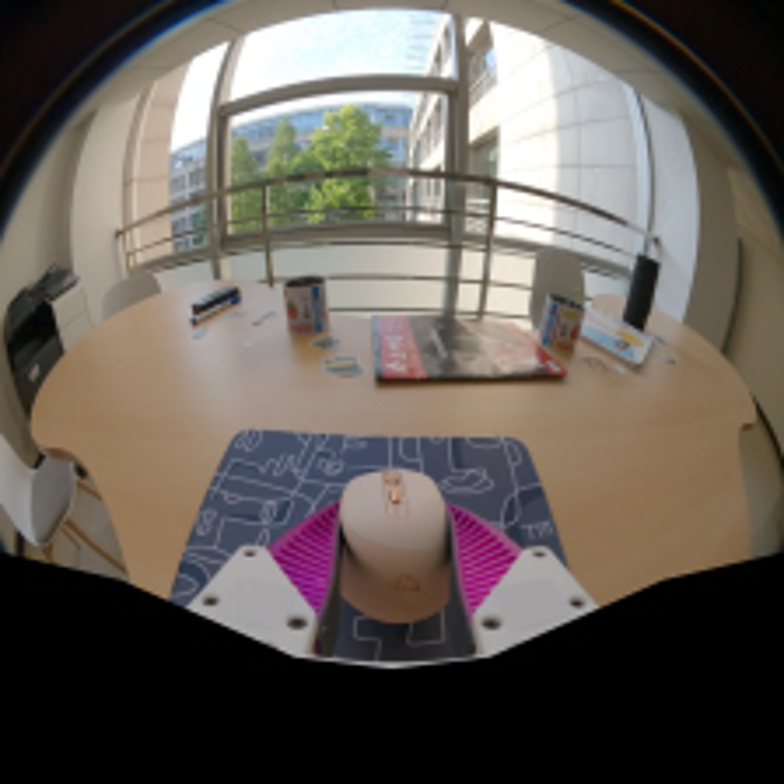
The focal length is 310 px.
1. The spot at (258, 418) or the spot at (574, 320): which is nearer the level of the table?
The spot at (258, 418).
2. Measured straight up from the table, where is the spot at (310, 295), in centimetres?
6.8 cm.
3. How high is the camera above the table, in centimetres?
21.4 cm.
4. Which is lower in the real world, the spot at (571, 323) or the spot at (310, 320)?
The spot at (310, 320).
